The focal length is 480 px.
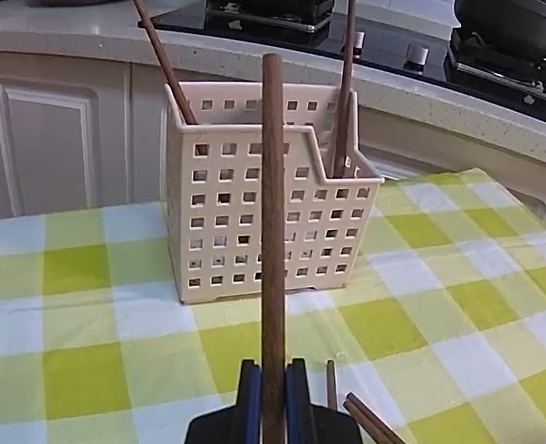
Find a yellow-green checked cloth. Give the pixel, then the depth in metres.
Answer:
(5, 354), 0.287 metres

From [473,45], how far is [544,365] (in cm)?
60.2

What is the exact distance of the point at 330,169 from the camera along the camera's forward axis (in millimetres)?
391

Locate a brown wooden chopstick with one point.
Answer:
[272,243]

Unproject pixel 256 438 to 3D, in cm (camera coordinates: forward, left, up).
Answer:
(8.8, 0.3, -4.3)

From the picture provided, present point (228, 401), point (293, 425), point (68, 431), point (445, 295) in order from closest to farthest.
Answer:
point (293, 425) → point (68, 431) → point (228, 401) → point (445, 295)

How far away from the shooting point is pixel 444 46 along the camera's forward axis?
0.929m

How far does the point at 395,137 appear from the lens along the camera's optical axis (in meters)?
0.652

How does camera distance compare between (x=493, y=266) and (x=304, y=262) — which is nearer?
(x=304, y=262)

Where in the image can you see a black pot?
(510,4)

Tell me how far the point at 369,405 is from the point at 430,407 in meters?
0.046

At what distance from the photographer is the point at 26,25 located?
0.732 metres

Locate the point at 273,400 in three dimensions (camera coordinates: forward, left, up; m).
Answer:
(0.115, 0.000, -0.045)

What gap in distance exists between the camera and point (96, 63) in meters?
0.714

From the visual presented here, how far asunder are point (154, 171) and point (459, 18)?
621 millimetres

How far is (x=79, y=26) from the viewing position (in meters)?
0.711

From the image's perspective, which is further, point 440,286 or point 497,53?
point 497,53

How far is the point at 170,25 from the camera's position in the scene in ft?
2.337

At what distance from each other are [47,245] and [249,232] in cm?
19.1

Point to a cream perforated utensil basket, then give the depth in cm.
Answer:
(217, 204), 30.7 cm

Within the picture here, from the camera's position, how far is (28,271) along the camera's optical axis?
1.175 ft
